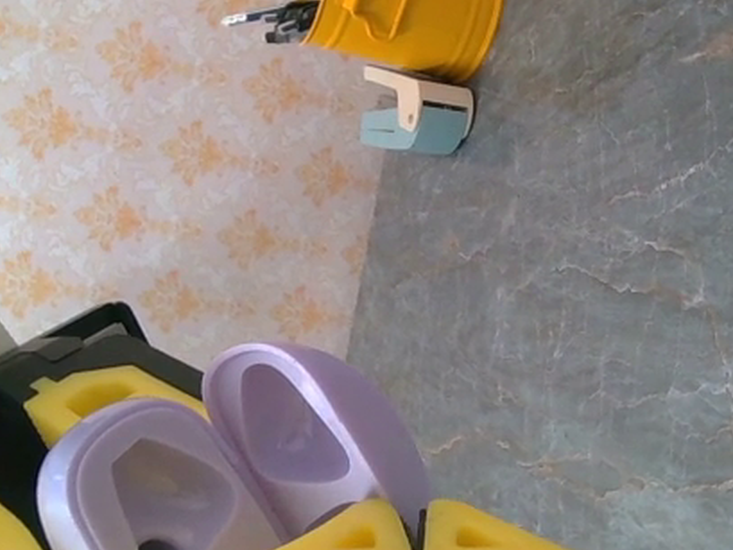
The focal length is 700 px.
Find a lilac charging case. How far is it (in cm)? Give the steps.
Location: (160, 498)
Edges: (51, 542), (392, 412)
Size in the image = sqrt((392 - 51)^2 + (542 - 412)^2) = 365 px
True size: about 4.8 cm
Distance = focal length * true size / size in the image = 700 * 4.8 / 365 = 9.2 cm
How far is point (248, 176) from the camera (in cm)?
66.3
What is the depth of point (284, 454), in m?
0.107
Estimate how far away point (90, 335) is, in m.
0.175
